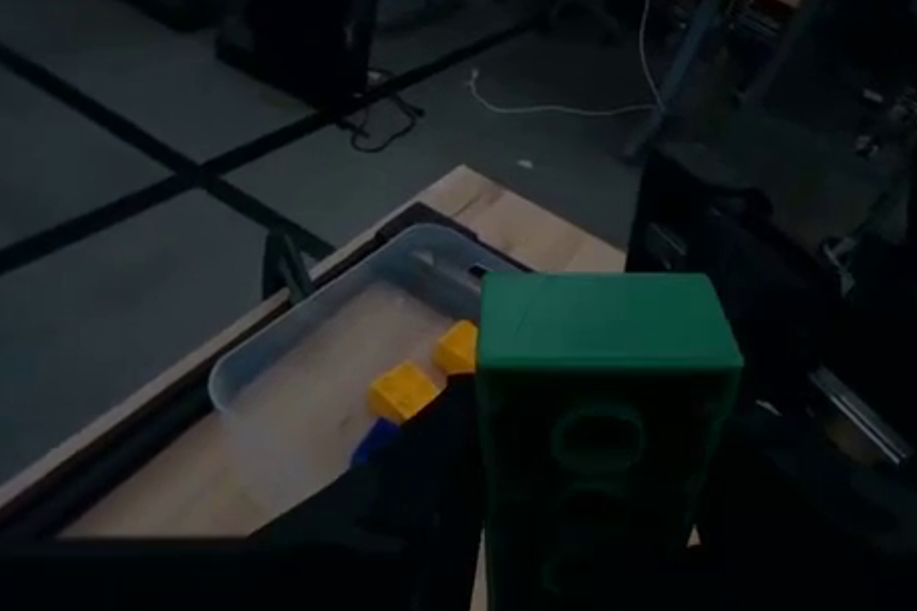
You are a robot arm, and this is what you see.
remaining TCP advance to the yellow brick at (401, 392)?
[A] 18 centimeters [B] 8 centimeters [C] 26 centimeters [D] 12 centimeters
C
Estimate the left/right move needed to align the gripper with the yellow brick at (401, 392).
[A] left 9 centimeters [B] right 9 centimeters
A
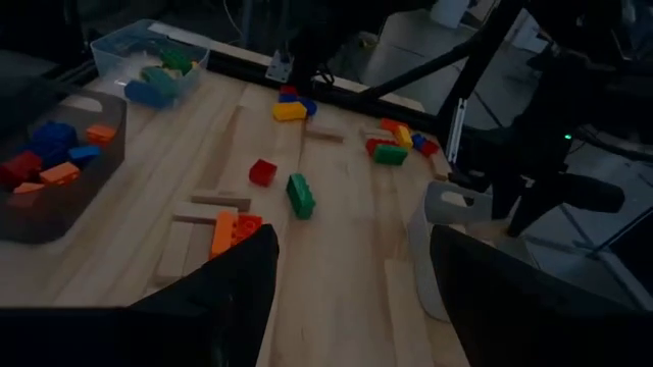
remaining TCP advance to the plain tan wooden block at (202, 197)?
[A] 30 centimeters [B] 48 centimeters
A
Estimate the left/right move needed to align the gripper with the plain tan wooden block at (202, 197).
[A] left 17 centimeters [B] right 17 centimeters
A
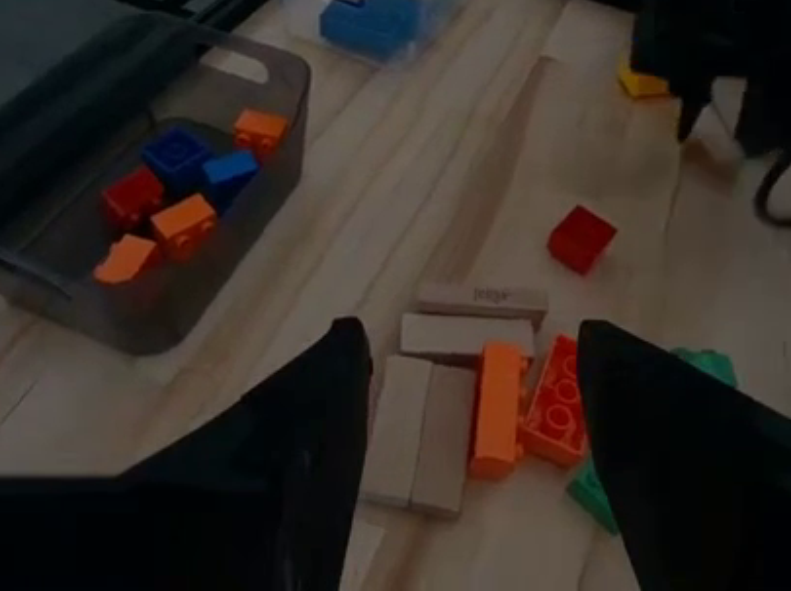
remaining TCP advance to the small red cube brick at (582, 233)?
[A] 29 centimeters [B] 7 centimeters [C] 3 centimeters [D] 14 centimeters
A
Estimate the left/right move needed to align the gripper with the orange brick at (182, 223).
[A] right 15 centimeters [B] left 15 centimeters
B
